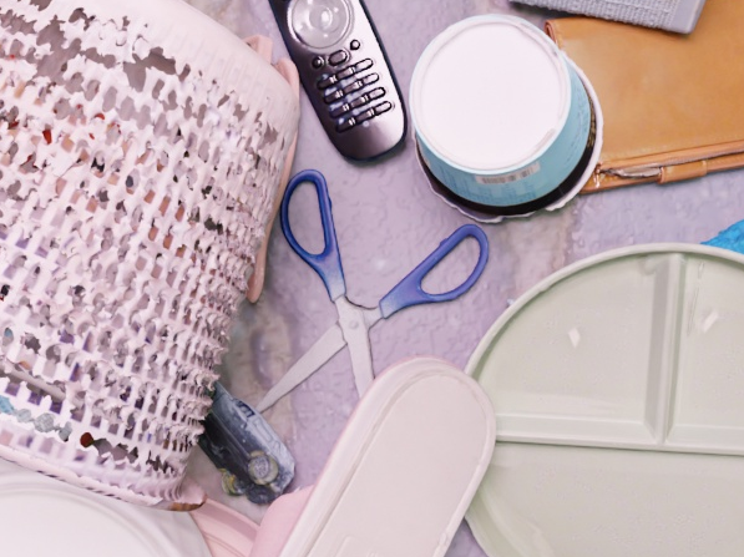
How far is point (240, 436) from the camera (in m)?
0.621
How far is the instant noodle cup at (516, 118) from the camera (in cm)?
60.9
